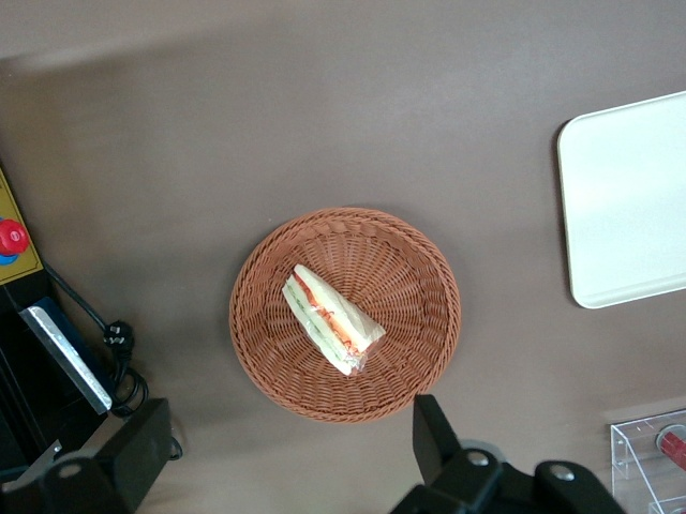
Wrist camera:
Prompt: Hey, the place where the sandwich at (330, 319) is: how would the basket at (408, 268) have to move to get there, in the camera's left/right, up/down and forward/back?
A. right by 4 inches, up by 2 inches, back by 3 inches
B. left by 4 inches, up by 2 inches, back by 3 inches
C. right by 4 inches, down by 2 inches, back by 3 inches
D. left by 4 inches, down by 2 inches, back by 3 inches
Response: D

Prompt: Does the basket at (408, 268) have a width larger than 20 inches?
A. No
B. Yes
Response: A

